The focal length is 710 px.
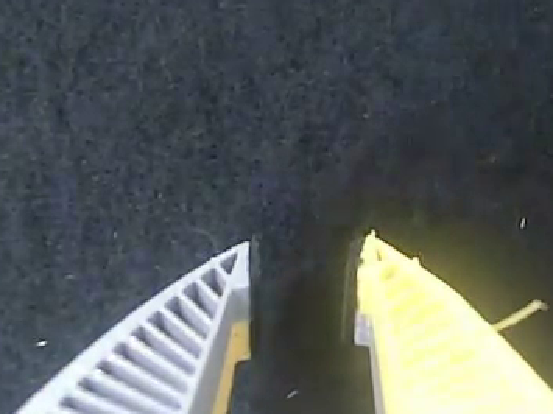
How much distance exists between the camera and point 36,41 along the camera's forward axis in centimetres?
13.6

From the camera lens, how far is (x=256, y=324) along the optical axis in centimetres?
13.1

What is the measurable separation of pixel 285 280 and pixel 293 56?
0.042 m

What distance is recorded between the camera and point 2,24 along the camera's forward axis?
13.7cm

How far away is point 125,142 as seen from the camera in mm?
134

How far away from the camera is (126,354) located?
0.329 feet

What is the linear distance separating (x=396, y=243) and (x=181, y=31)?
0.185 ft

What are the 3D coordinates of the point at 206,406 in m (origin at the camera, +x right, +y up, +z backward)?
(-0.009, -0.026, -0.096)

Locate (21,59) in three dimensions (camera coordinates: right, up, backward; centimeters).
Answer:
(-4.8, 2.8, -13.6)

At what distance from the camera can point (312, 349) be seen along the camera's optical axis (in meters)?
0.130

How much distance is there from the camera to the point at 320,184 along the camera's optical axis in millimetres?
131

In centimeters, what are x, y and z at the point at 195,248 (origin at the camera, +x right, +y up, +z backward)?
(-1.5, -0.8, -13.3)

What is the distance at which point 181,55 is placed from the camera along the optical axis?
5.25 inches

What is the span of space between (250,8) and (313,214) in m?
0.040

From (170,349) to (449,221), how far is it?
57 mm

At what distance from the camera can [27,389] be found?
0.135 m

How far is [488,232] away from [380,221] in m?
0.020

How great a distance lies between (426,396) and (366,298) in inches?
0.98
